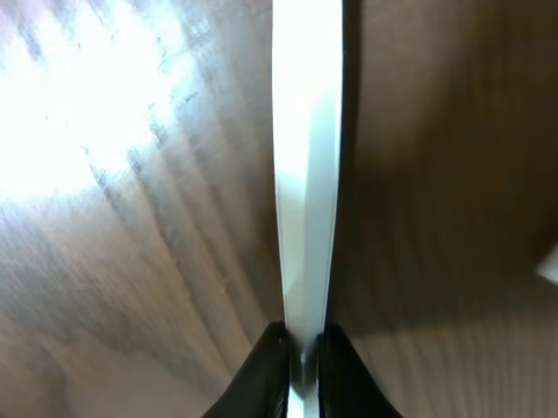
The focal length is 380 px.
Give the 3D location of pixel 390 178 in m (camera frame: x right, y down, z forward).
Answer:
(0.023, -0.006, 0.078)

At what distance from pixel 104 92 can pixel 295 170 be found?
1.55 inches

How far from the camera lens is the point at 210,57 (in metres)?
0.069

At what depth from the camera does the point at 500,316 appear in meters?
0.095

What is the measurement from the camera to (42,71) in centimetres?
7.2

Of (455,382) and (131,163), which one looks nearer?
(131,163)

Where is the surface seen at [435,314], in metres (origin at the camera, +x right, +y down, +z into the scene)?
(0.041, 0.027, 0.096)

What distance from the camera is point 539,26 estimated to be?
63mm

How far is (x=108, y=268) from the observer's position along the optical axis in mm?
94

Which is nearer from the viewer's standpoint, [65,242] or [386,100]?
[386,100]

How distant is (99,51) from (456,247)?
84mm

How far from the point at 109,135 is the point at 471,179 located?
7.5 centimetres

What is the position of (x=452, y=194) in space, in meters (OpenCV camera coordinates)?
(0.037, -0.003, 0.079)

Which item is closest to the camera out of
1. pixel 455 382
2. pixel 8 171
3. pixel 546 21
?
pixel 546 21

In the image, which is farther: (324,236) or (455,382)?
(455,382)

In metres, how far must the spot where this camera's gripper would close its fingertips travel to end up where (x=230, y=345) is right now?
0.021

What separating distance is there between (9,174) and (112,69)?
1.36 inches

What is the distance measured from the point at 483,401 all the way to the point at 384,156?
9.0 centimetres

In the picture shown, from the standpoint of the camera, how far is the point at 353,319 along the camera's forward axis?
9.8 centimetres

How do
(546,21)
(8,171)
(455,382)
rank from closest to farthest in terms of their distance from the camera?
(546,21), (8,171), (455,382)

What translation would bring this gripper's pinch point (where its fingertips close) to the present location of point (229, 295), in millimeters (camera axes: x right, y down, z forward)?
(-17, -12, 1)

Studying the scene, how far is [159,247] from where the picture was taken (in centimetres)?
9.0

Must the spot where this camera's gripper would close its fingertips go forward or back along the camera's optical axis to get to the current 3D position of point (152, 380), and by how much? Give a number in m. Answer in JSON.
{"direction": "forward", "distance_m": 0.019}

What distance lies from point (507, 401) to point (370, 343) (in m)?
0.052

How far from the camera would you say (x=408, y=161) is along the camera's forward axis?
7.6cm

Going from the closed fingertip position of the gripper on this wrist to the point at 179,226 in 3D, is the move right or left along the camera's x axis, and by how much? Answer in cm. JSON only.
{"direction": "left", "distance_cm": 2.7}

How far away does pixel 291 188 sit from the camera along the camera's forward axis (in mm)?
78
